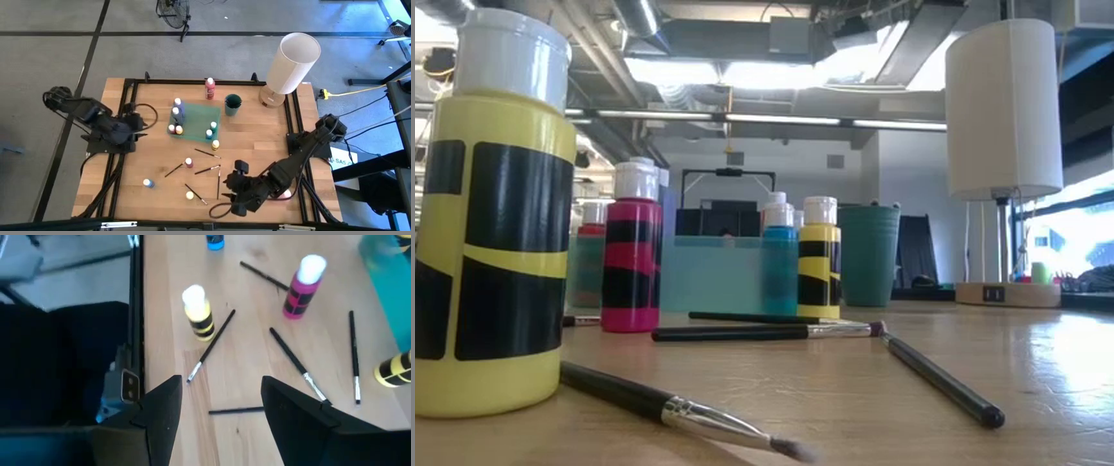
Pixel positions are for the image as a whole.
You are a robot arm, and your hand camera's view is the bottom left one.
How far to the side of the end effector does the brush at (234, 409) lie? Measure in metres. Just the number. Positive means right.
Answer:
0.030
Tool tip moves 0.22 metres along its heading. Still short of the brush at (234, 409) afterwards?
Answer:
No.
